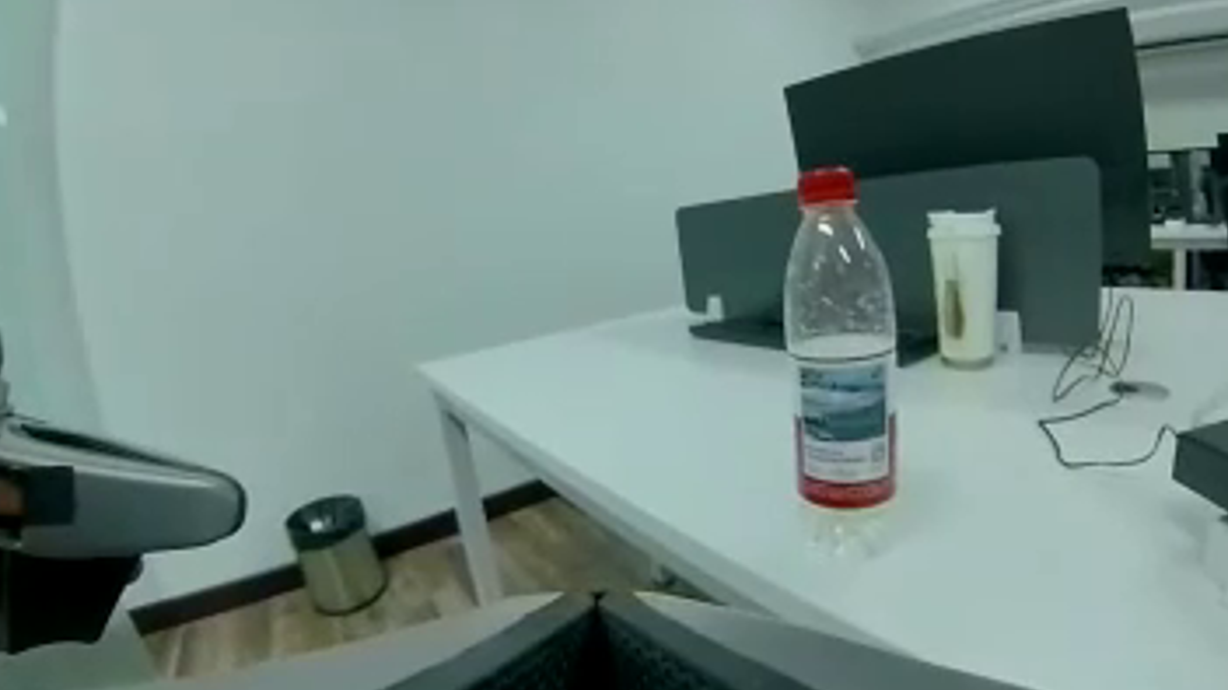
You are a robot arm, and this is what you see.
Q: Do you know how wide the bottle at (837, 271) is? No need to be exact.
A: Around 57 mm
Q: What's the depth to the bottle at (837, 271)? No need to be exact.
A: Around 273 mm
